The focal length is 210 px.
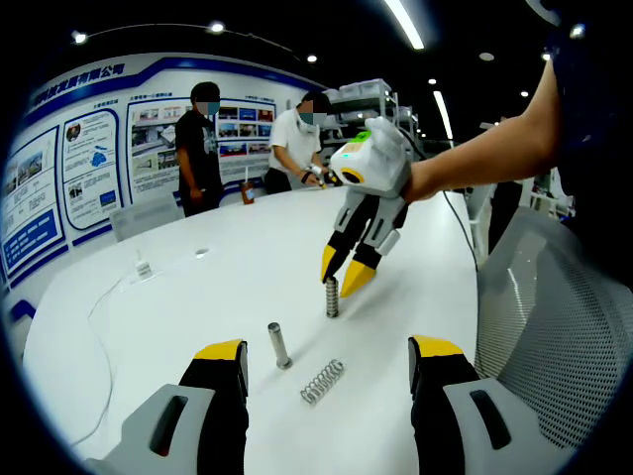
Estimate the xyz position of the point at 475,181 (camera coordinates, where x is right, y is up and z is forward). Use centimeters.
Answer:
(21.7, 7.8, 21.9)

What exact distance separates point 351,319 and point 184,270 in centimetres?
37.0

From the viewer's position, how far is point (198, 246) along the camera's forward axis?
0.532 metres

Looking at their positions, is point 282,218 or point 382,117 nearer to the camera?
point 382,117

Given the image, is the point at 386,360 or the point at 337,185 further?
the point at 337,185

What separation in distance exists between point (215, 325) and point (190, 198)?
50.60 inches

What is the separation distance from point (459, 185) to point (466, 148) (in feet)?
0.179

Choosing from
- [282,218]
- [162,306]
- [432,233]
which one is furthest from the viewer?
[282,218]

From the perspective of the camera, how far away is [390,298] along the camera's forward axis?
0.286m

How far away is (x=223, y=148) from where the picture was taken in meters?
2.102

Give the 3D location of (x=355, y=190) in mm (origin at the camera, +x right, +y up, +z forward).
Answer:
(49, 60, 263)

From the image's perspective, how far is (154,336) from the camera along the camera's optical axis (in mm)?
207

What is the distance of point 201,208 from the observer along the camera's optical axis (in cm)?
129.2

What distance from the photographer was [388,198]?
22.4 centimetres

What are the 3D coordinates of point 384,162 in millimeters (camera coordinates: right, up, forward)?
(68, 76, 193)

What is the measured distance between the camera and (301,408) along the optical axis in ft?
0.461

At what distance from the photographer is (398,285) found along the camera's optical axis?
0.316 metres

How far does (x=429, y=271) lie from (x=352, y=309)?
181 mm

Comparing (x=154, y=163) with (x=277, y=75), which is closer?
(x=154, y=163)

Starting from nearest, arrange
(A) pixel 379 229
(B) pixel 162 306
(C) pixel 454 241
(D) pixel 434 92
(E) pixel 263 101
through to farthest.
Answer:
(A) pixel 379 229
(B) pixel 162 306
(C) pixel 454 241
(E) pixel 263 101
(D) pixel 434 92

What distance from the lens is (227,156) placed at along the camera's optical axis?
2.173 meters

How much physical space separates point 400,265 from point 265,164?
2.654 metres

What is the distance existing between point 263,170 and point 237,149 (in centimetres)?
50.5
